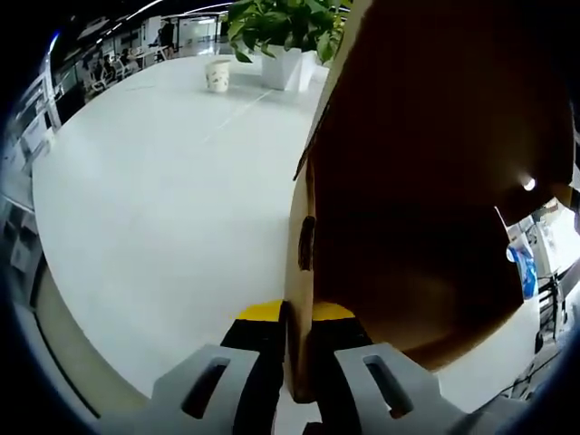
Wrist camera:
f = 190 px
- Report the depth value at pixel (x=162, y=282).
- It's roughly 138 mm from the lens.
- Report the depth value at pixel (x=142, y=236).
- It's roughly 157 mm from the lens.
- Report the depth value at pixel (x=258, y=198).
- It's roughly 211 mm from the lens.
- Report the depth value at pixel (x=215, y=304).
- It's roughly 140 mm from the lens.
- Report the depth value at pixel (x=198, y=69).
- It's roughly 546 mm from the lens.
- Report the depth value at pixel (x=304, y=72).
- It's roughly 393 mm from the lens.
